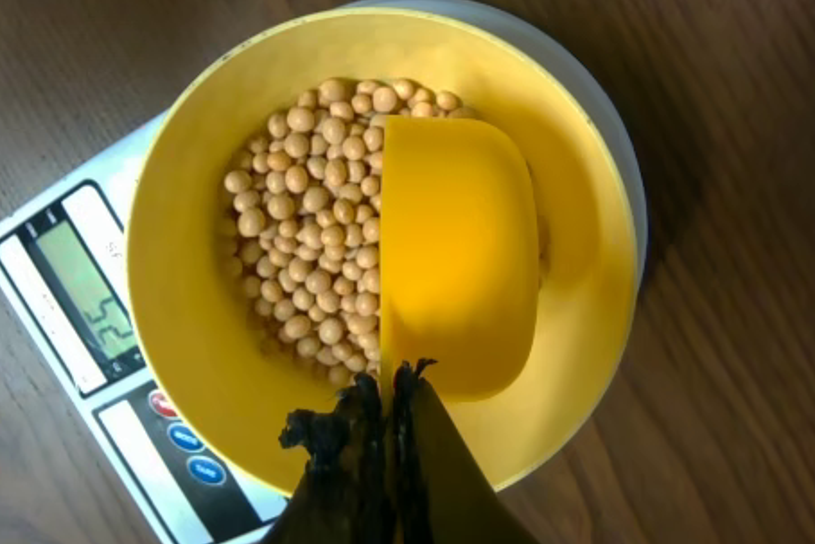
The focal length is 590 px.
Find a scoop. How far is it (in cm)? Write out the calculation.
Position in the image: (456, 219)
Endpoints: (459, 119), (459, 399)
Apparent size = 399 - 119 = 280 px
Physical size: about 6.0 cm
Depth = focal length * physical size / apparent size = 590 * 6.0 / 280 = 12.6 cm
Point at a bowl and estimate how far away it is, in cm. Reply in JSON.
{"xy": [234, 386], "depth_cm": 15.8}
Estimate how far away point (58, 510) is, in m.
0.25
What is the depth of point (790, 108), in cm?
19.8
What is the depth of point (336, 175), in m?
0.16
